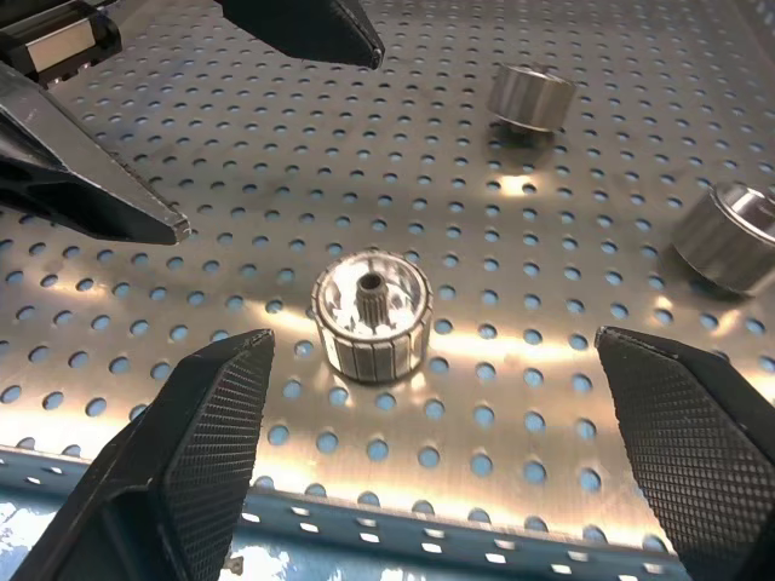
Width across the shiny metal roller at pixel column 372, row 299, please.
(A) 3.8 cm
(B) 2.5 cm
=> A
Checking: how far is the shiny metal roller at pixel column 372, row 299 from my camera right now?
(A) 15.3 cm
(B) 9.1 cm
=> A
